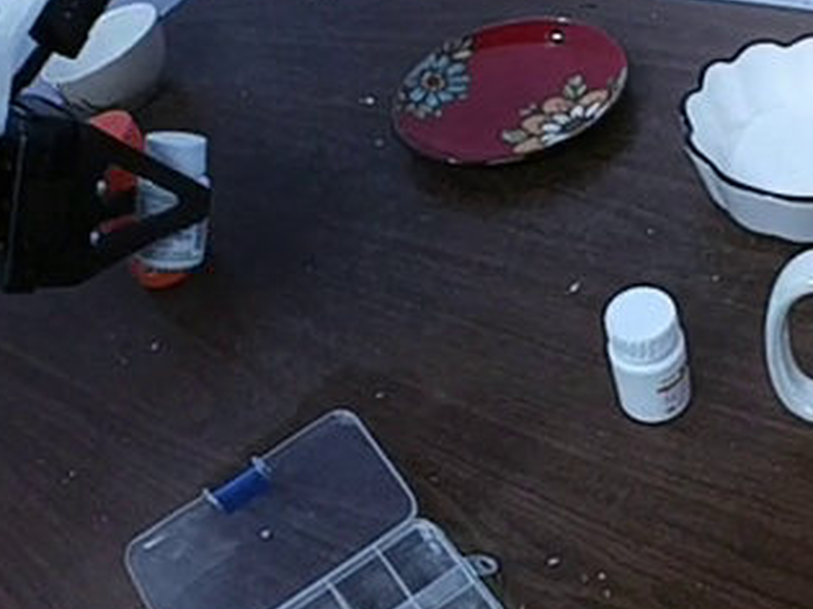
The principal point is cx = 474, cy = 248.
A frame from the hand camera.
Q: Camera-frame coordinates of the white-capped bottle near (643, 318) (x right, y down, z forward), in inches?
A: (2.7, 1.2, 13.7)
